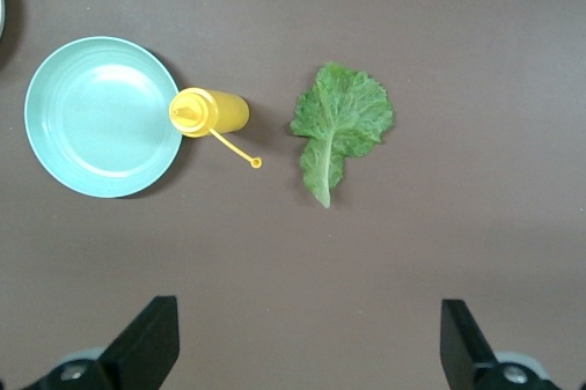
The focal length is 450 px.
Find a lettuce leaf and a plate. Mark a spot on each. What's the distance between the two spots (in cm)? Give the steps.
Lettuce leaf: at (344, 115), depth ≈ 55.1 cm
Plate: at (102, 133), depth ≈ 56.9 cm
Difference in the image plane ≈ 31.0 cm
Depth difference = 56.9 − 55.1 = 1.8 cm
Total distance = √(difference in the image plane² + depth difference²) = √(31.0² + 1.8²) = 31.1 cm
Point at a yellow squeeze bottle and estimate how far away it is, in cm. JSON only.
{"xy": [199, 112], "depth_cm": 41.9}
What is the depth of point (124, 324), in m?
0.60
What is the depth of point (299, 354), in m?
0.60
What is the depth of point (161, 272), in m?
0.59
